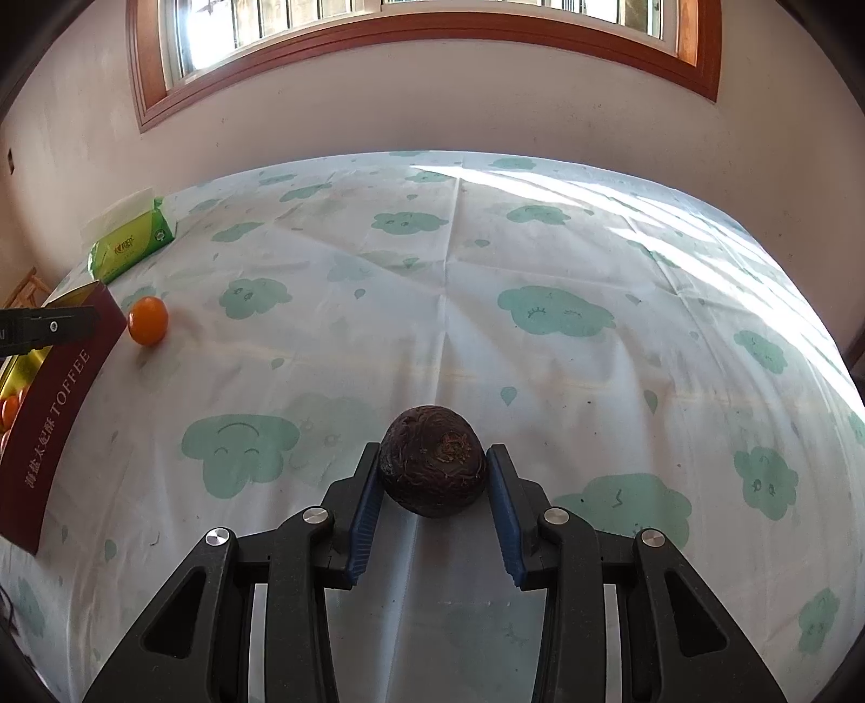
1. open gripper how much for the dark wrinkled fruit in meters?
Best guess: 0.035 meters.
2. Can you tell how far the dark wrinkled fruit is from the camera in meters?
Maybe 0.104 meters.
